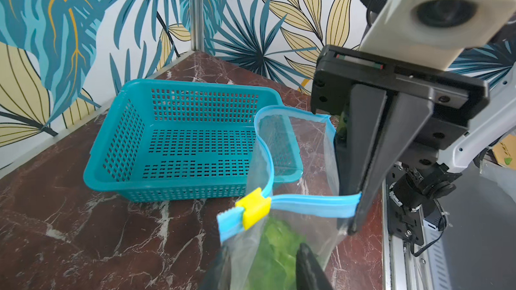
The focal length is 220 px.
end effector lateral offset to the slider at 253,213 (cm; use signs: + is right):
-0.5
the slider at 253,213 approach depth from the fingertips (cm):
0.9
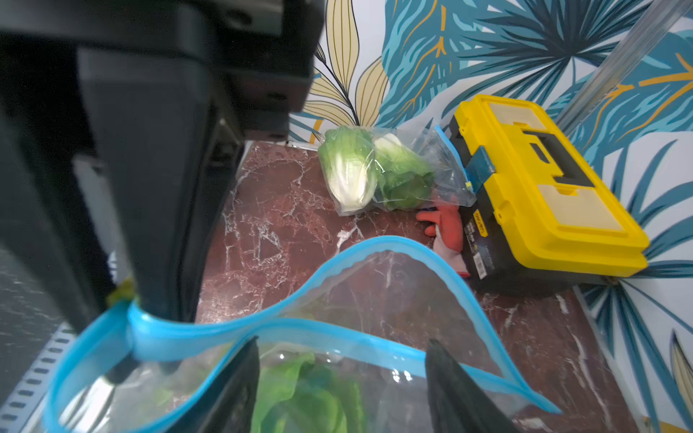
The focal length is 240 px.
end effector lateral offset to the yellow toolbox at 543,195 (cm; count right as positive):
+28.7
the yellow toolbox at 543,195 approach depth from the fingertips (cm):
26.0
